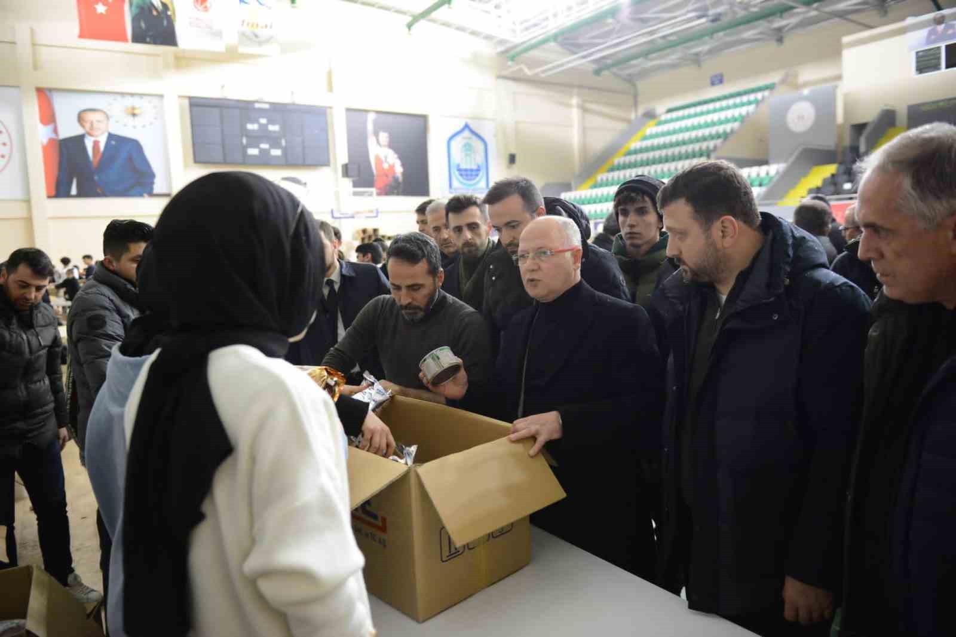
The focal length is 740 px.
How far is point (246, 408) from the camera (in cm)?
113.9
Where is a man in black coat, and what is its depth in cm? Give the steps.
Location: (755, 407)
Edges: (732, 165), (767, 632)
Span in the image = sqrt((767 - 732)^2 + (632 - 165)^2) = 468 px
Actual span ≈ 106.4 cm
Depth = focal length * actual span / span in the image = 740 * 106.4 / 468 = 168.2 cm
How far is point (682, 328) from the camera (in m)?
1.895
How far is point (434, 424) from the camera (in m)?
1.962
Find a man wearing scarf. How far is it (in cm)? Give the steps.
Location: (584, 397)
Edges: (544, 216), (621, 566)
Span in the image = sqrt((621 - 544)^2 + (566 - 216)^2) = 358 px
Actual span ≈ 99.5 cm
Depth = focal length * actual span / span in the image = 740 * 99.5 / 358 = 205.7 cm
